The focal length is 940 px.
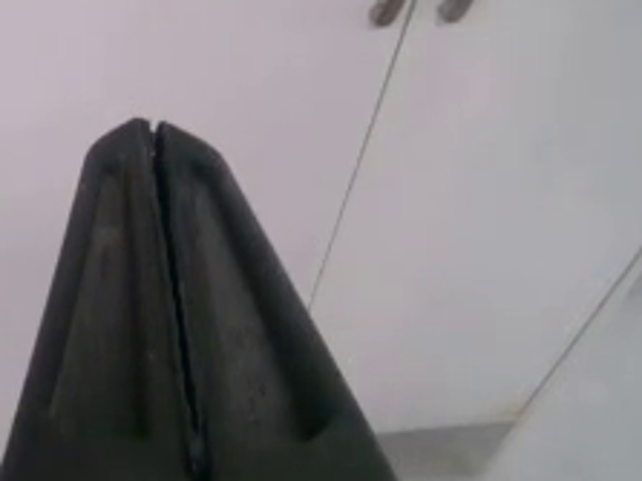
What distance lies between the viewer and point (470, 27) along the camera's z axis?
2.062 feet

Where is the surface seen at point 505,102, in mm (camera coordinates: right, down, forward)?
(118, -94, 695)

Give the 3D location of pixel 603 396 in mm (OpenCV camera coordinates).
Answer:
(336, 194, 1336)

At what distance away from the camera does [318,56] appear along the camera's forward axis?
0.603m

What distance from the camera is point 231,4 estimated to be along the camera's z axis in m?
0.549

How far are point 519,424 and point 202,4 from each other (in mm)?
696

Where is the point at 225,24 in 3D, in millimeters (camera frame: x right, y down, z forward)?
(-57, -126, 560)

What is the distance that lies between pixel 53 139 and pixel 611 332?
98.0 centimetres

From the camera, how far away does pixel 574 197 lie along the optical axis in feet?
2.651

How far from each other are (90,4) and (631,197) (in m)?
0.486

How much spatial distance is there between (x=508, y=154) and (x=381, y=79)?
0.476 ft

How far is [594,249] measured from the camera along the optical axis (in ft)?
2.869

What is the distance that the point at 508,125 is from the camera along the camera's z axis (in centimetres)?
71.6

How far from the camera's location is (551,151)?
2.468 ft

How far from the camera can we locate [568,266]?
89.0cm

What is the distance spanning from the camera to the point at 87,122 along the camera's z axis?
58.6 cm

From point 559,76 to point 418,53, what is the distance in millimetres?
112

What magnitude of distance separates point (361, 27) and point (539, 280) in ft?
1.228
